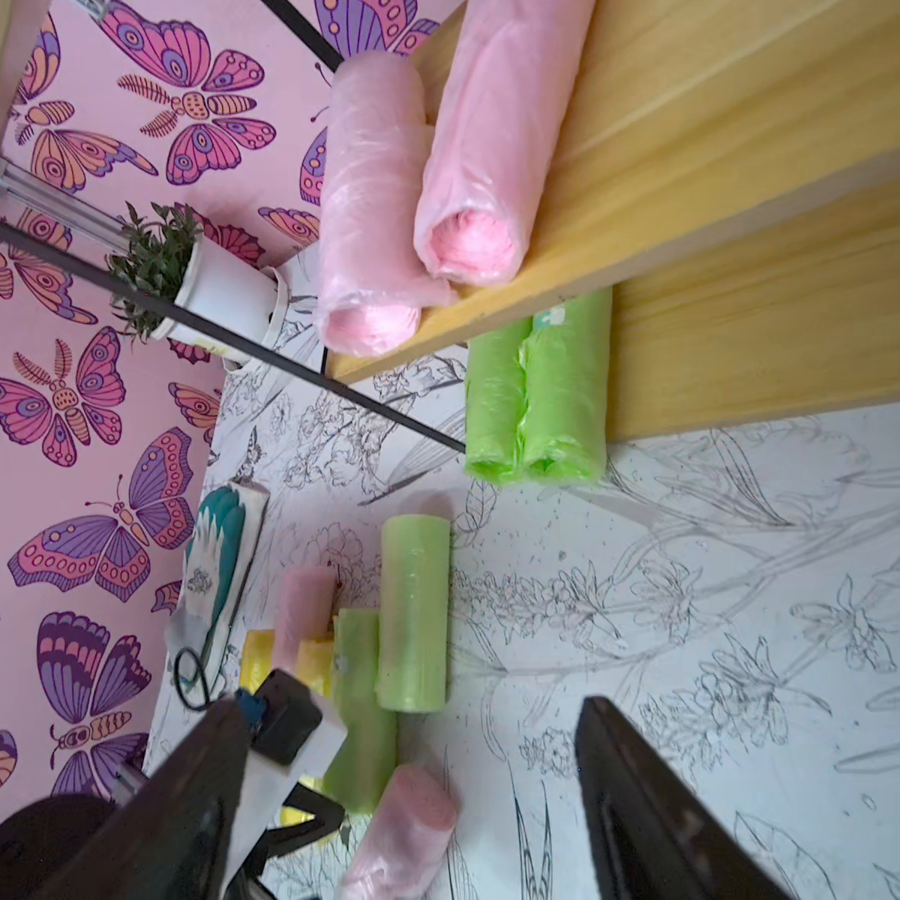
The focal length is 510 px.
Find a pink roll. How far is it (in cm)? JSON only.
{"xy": [518, 48], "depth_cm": 17.9}
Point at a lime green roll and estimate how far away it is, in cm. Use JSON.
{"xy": [363, 766], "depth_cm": 37.2}
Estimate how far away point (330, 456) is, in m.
0.571
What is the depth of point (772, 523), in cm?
26.8
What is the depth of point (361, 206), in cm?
21.8
